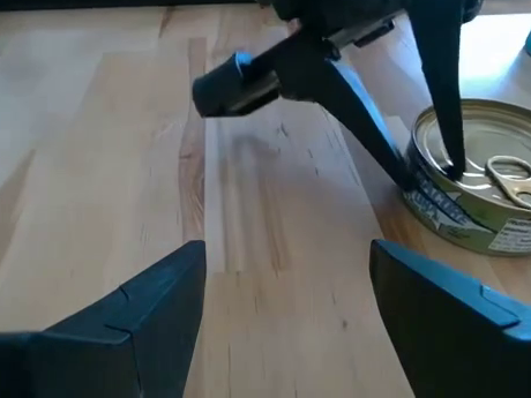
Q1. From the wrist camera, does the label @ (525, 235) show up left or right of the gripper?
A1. right

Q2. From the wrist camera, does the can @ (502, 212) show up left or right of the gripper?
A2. right

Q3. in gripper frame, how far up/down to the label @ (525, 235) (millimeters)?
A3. down: 20 millimeters

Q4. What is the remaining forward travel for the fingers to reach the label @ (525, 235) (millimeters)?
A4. 51 millimeters

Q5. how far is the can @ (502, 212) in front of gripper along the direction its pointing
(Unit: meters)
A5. 0.049 meters

